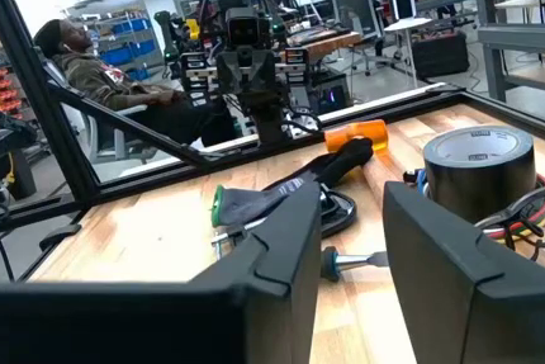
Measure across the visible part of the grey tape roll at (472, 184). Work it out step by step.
Physical size ≈ 9.2 cm
Edge pixels: (428, 181), (534, 166)
Size in the image = √((534 - 428)² + (181 - 166)²) = 107 px
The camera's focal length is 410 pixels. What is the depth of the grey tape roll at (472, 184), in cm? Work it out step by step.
Depth = focal length · physical size / size in the image = 410 · 9.2 / 107 = 35.3 cm
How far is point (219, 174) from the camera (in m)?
0.76
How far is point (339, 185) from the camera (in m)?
0.58
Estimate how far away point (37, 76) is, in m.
0.69
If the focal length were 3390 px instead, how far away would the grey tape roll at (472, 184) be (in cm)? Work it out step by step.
Depth = focal length · physical size / size in the image = 3390 · 9.2 / 107 = 291.5 cm
